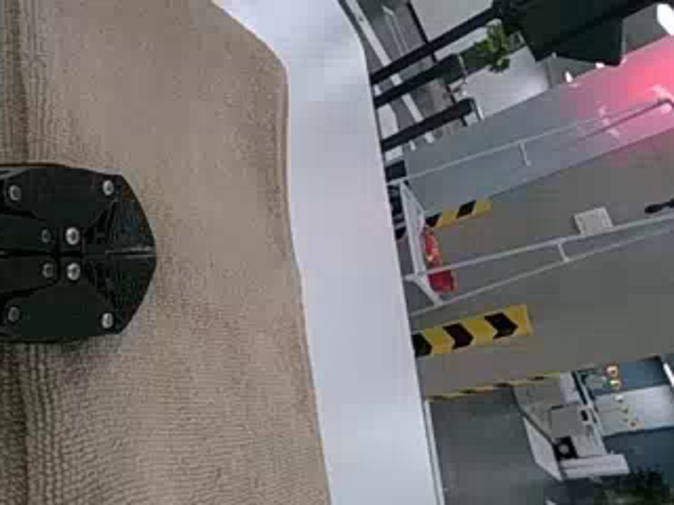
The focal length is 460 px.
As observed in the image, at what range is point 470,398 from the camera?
4.059 m

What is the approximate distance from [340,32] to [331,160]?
1.041ft

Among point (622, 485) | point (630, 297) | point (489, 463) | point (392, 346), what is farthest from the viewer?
point (622, 485)

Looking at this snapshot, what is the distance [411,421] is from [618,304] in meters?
1.780

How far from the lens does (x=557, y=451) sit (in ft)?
25.861

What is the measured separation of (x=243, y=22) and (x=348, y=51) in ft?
1.052

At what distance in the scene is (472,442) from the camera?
3686 millimetres

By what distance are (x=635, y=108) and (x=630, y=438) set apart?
12.322m

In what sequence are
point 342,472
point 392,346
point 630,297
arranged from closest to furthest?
1. point 342,472
2. point 392,346
3. point 630,297

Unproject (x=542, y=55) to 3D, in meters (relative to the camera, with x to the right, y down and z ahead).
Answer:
(0.817, -0.788, 1.873)

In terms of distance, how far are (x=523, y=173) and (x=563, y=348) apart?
2.804 ft

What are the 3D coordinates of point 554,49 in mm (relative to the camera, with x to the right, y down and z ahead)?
(855, -802, 1848)

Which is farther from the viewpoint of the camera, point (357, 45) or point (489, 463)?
point (489, 463)

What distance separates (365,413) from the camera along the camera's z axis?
363 mm

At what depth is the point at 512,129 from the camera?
245.0 centimetres

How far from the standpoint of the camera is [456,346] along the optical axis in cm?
211.1

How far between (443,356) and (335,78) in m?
1.891

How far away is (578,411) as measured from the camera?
7531 millimetres

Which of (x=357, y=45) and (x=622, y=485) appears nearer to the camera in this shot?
(x=357, y=45)

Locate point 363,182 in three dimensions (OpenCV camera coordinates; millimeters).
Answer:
(30, -85, 551)

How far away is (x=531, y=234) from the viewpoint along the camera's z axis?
213.8 centimetres

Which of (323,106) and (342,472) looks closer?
(342,472)

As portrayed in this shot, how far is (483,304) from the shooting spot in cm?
208.5
